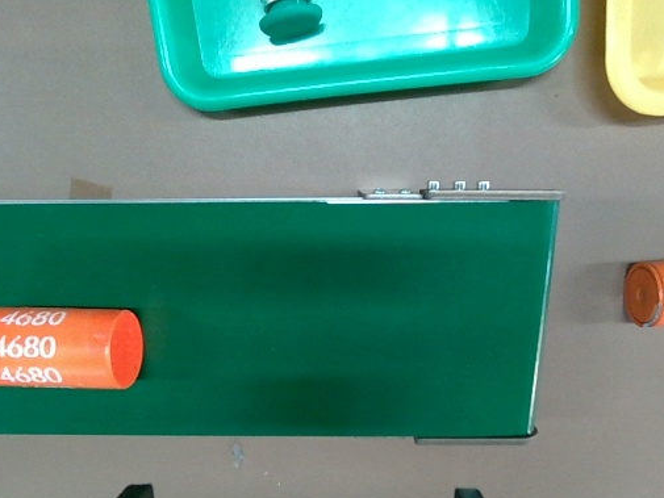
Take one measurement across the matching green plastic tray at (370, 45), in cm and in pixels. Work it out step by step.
True size ~ 24.5 cm
Edges: (158, 55), (563, 55)
Size in pixels = 563 - 158 = 405 px
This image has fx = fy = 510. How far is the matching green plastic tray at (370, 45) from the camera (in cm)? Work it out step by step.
Depth = focal length * true size / size in pixels = 510 * 24.5 / 405 = 30.9 cm
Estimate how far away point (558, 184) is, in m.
0.350
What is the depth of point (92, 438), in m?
0.414
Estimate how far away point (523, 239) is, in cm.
29.3
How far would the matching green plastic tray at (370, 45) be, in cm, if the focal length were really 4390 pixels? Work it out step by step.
Depth = focal length * true size / size in pixels = 4390 * 24.5 / 405 = 265.6 cm
